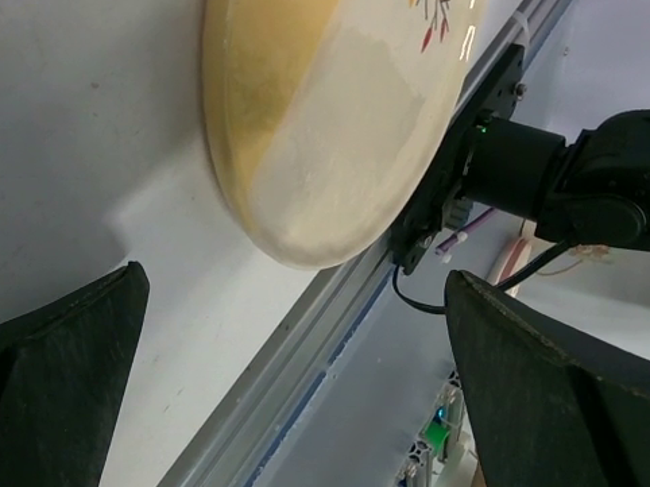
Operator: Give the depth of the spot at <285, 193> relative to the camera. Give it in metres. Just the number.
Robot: 0.208
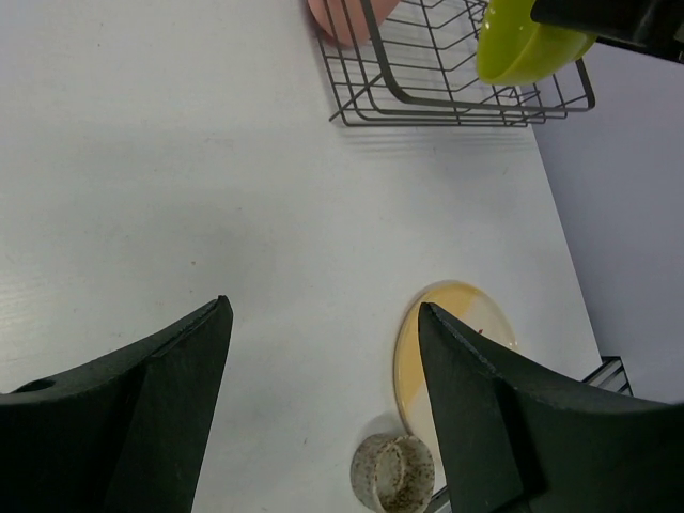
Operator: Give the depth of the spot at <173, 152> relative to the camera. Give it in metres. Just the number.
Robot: 0.346
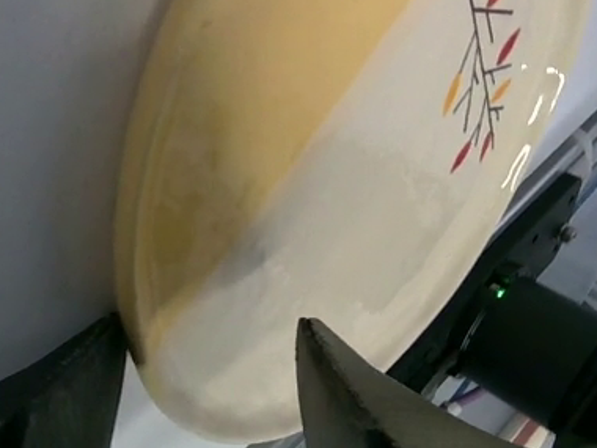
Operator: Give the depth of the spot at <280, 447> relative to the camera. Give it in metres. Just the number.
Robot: 0.254
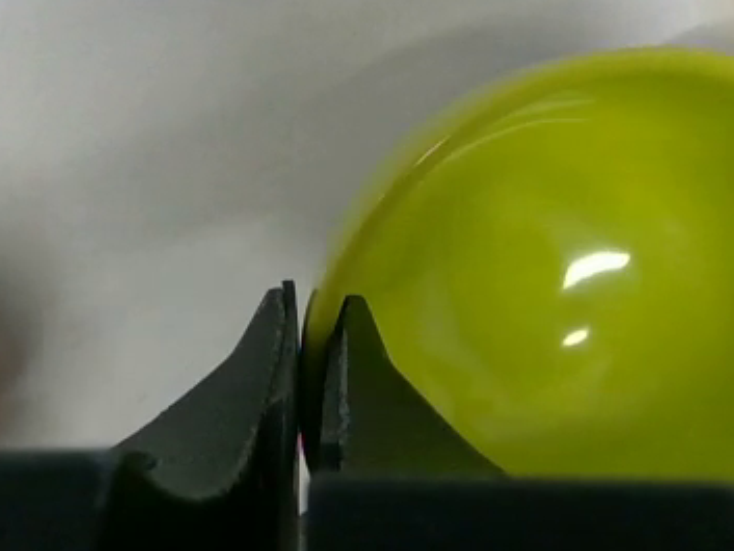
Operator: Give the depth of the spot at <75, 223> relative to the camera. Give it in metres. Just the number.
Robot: 0.193
